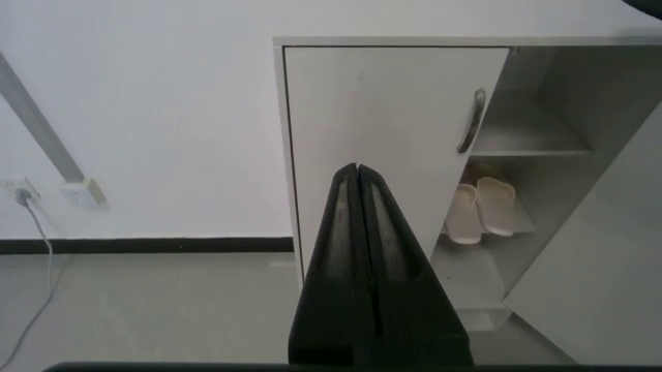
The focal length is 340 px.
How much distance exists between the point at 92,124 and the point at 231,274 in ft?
1.639

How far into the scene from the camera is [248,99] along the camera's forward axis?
671mm

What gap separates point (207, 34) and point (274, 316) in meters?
0.670

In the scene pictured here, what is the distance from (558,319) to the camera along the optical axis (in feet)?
2.238

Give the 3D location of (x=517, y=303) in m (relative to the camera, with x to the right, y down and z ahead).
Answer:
(0.411, 0.248, 0.739)

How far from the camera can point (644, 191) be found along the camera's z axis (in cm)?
47.3

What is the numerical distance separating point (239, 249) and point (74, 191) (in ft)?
1.389

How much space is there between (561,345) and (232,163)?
80.6cm

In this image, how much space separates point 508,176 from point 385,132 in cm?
49.8

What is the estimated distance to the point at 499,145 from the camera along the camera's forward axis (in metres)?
0.531

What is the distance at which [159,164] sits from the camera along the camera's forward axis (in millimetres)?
781

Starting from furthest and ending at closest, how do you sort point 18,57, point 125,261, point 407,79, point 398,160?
point 125,261
point 18,57
point 398,160
point 407,79

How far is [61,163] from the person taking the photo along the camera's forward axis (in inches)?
29.89

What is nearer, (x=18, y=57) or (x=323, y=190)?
(x=323, y=190)

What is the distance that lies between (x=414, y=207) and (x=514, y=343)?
599 mm

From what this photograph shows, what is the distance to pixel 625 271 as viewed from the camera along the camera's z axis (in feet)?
1.783

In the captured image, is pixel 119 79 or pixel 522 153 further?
pixel 119 79

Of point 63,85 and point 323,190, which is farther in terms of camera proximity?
point 63,85

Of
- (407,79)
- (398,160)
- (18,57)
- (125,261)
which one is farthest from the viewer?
(125,261)

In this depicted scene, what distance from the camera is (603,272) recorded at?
1.870ft

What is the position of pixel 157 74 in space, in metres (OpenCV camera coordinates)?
(-0.319, -0.213, 0.635)

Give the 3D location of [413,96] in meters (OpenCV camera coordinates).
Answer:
(0.092, -0.102, 0.375)

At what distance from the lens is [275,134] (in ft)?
2.364
